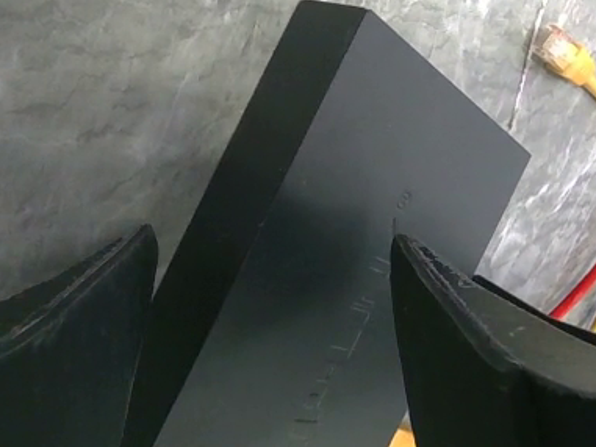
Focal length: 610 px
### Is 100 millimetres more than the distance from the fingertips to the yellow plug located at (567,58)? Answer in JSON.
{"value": false}

